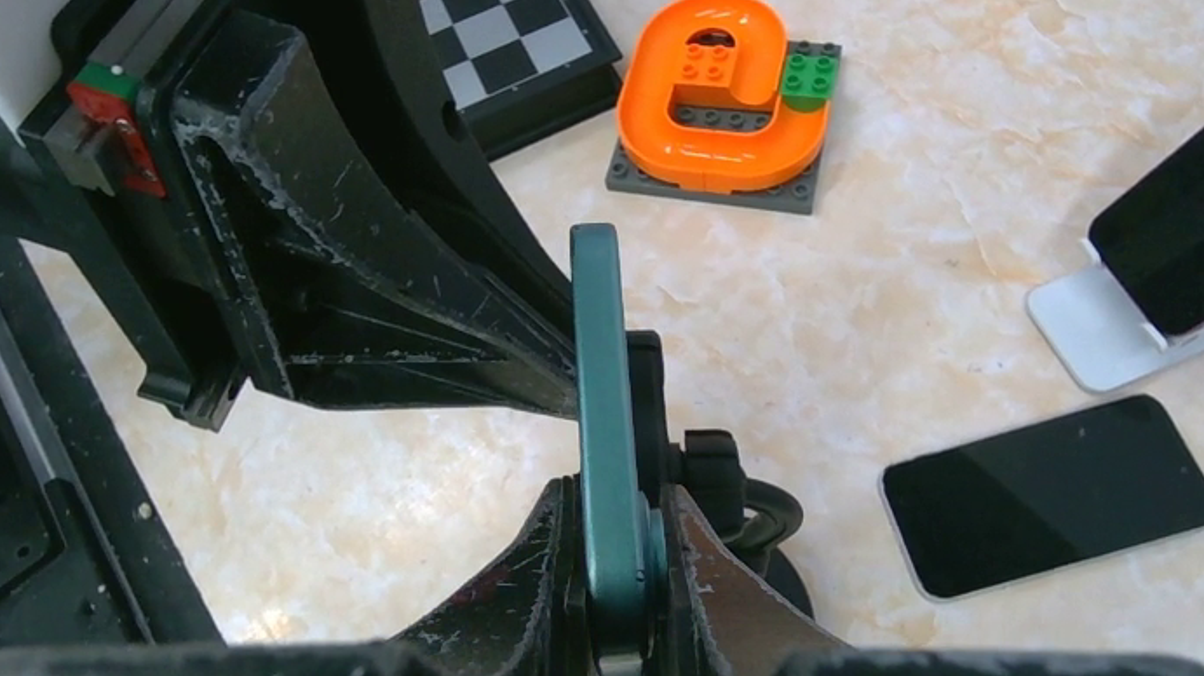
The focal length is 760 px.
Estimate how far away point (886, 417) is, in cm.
39.8
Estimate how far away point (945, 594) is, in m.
0.354
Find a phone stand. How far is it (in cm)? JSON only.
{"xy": [1109, 344], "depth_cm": 39.1}
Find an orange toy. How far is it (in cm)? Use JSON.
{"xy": [683, 72], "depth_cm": 46.4}
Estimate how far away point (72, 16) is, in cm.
10.0
